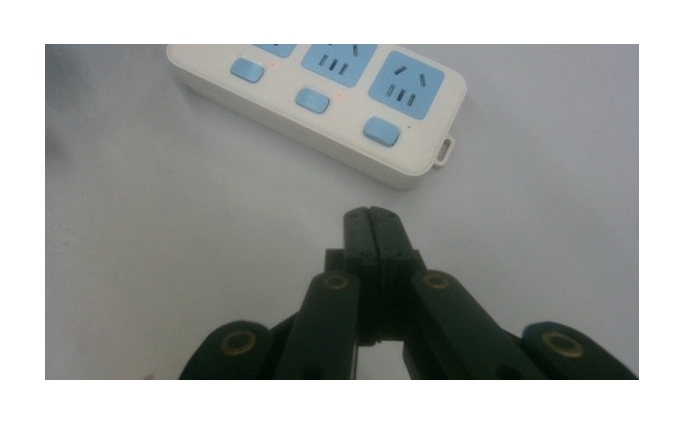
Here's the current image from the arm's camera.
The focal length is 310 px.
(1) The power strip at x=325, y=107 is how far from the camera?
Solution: 0.168 m.
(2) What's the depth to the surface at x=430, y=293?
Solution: It's roughly 0.068 m from the lens.
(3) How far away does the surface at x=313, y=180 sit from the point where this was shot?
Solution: About 0.191 m from the camera.
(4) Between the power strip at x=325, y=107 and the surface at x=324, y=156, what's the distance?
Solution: It comes to 0.034 m.
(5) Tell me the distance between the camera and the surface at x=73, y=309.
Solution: The depth is 0.174 m.
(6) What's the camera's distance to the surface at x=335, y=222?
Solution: Roughly 0.186 m.
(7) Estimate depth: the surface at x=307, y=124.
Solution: It's roughly 0.167 m from the lens.
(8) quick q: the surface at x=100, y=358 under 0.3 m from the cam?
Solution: Yes
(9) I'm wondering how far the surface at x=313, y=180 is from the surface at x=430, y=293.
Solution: 0.134 m or so.
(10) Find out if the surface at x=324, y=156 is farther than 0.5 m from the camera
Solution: No
